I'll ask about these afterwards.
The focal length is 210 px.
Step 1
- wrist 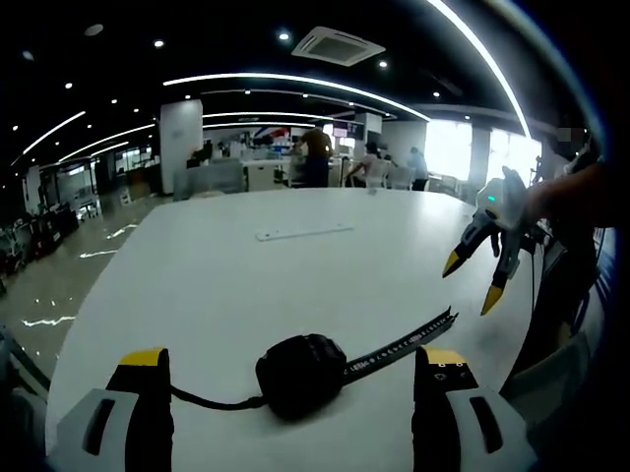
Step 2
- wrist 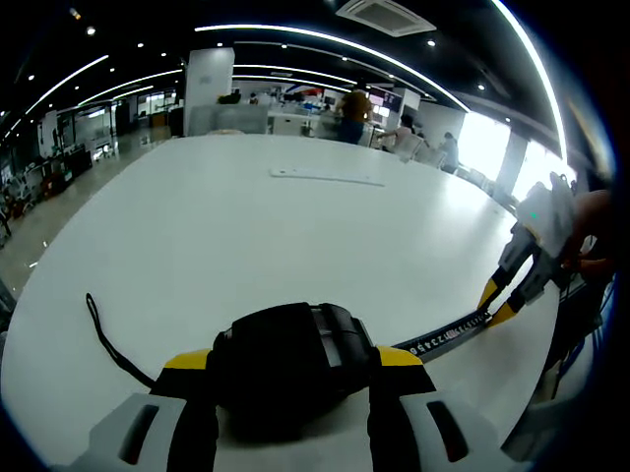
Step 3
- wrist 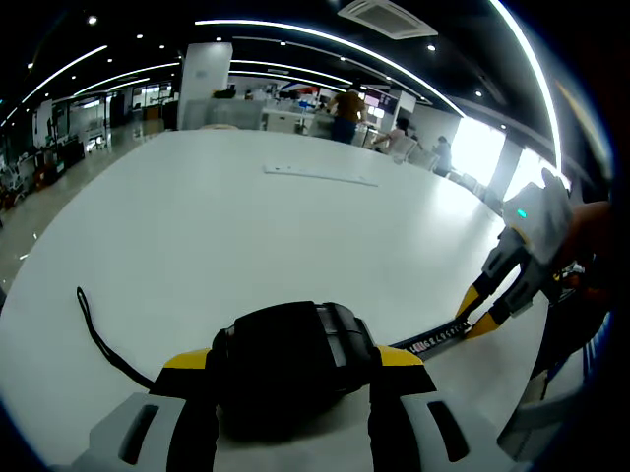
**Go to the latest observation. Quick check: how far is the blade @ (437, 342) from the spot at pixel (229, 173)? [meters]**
0.44m

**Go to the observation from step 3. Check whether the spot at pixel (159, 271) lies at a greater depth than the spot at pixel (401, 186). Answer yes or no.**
no

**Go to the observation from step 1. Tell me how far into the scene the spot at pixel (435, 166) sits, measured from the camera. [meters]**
4.58m

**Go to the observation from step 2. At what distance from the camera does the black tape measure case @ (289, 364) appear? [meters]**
0.06m

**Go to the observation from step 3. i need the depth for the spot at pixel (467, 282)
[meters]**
0.27m

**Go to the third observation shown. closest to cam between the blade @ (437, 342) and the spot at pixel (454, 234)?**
the blade @ (437, 342)

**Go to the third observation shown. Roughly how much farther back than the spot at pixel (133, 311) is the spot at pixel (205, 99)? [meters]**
0.67m

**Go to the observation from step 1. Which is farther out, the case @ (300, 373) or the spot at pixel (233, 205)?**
the spot at pixel (233, 205)

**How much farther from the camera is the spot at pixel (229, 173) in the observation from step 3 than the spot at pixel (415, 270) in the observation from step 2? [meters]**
0.13m

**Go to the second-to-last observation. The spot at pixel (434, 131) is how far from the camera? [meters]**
4.49m

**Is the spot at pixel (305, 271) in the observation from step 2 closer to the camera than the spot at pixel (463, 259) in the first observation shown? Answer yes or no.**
yes

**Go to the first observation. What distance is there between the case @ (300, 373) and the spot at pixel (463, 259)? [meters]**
0.30m

